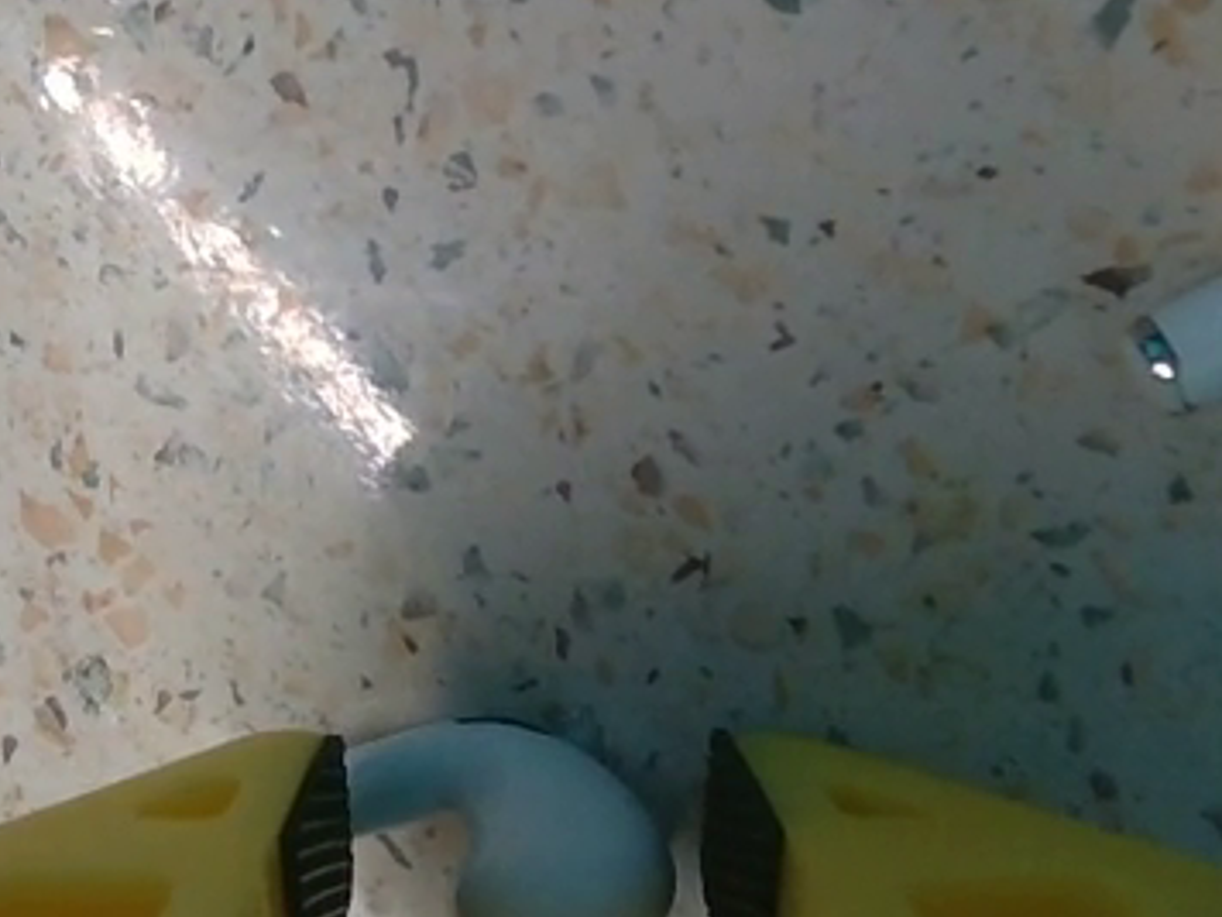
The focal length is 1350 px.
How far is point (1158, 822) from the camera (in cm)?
8.5
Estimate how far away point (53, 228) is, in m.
0.103
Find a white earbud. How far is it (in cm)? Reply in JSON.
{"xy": [554, 870], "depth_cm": 8.7}
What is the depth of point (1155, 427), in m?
0.081
